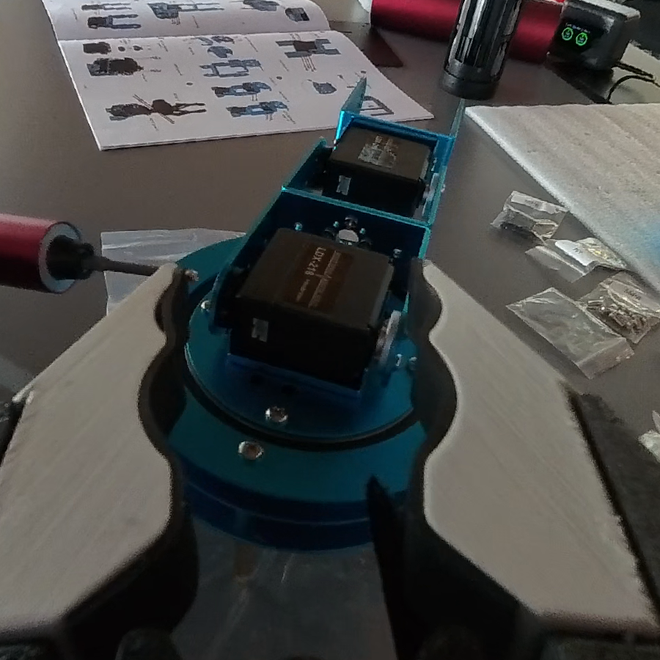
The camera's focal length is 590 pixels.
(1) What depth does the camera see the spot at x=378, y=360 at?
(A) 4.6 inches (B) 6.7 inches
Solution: B
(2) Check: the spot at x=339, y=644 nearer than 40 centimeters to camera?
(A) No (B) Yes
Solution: B
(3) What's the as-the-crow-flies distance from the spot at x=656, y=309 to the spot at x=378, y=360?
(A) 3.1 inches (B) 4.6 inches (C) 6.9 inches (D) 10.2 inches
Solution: D
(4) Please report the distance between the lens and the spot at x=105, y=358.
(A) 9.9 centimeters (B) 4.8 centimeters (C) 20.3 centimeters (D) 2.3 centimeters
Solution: A
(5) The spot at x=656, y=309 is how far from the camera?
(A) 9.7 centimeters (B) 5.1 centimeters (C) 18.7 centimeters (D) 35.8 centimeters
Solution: D
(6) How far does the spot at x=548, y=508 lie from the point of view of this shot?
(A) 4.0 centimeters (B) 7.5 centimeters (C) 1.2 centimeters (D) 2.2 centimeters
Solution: B
